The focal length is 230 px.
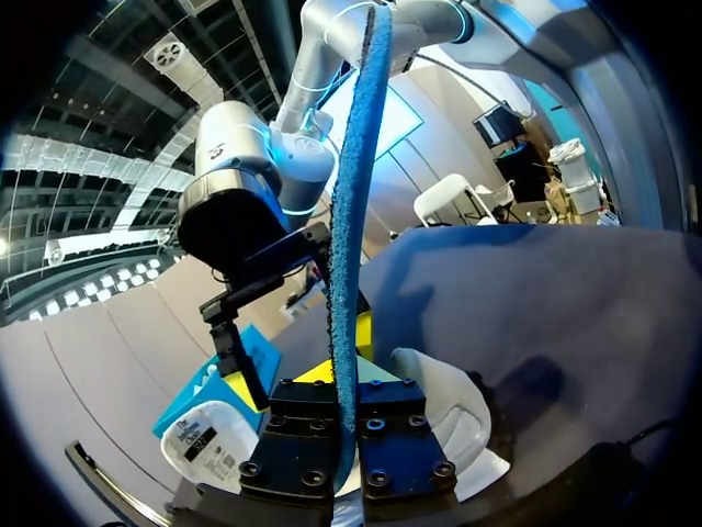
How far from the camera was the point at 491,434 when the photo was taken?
0.408ft

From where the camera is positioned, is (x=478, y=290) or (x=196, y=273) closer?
(x=478, y=290)

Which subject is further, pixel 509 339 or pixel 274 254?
pixel 509 339

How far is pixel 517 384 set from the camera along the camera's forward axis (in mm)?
145

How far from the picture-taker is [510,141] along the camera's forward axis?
5.555 ft

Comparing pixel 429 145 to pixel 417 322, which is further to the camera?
pixel 429 145

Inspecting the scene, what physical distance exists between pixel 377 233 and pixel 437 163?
0.948m

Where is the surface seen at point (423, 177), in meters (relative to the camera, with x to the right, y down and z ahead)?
(0.724, -0.884, 2.033)

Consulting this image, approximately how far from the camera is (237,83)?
3709mm

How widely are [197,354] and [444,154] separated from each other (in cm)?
326.8

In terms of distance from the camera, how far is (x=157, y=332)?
165.1 cm

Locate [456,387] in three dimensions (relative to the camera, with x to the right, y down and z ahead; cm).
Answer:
(5.9, 6.5, 10.6)

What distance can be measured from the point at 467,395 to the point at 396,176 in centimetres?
219.4

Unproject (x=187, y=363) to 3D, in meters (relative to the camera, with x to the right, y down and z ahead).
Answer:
(-1.617, 0.948, 1.764)

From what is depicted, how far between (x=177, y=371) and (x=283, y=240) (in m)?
2.367

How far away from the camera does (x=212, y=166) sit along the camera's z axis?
0.579 feet

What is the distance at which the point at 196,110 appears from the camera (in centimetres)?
337.9

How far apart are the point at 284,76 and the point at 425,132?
4.822 metres

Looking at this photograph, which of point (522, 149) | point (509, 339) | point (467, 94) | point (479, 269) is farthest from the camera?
point (467, 94)

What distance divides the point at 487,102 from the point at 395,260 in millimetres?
2622

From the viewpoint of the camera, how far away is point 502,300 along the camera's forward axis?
9.74 inches

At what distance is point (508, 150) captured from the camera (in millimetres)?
1780

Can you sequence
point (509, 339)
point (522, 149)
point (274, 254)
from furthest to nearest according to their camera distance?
point (522, 149)
point (509, 339)
point (274, 254)
